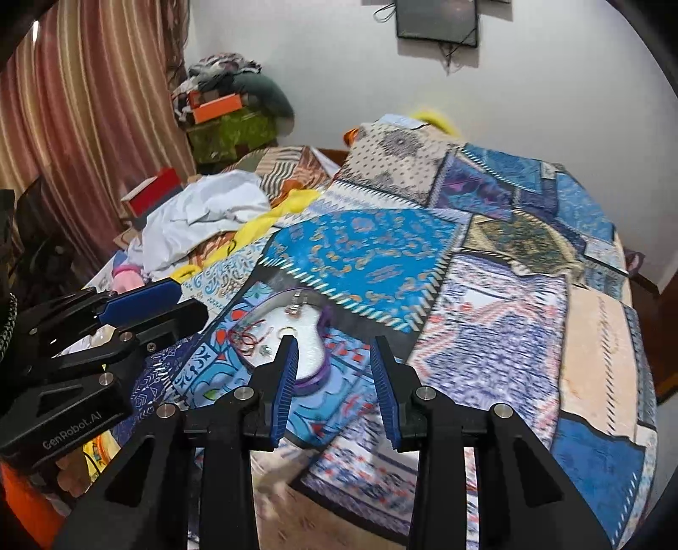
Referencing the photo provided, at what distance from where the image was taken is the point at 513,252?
1.113 feet

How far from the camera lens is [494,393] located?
16.1 cm

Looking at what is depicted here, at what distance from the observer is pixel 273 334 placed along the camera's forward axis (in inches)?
9.62

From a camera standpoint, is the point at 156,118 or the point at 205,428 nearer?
the point at 205,428

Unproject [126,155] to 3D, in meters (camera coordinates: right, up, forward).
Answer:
(-1.285, 0.789, 1.136)

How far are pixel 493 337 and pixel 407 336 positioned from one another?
0.088 meters

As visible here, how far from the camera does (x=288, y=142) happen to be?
1653 millimetres

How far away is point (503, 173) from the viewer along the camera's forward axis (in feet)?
1.794

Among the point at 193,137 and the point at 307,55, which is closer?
the point at 307,55

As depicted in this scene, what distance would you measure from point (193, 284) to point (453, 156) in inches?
24.62

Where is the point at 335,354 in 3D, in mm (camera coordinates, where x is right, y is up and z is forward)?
(5, -73, 248)

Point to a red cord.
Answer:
[246,336]

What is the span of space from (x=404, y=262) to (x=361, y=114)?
1366 millimetres

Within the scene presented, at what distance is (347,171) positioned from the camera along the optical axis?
1.934ft

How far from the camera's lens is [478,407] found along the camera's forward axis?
6.21 inches

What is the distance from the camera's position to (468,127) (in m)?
1.063

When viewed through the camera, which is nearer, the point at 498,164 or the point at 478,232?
the point at 478,232

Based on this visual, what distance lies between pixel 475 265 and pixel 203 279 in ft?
1.234
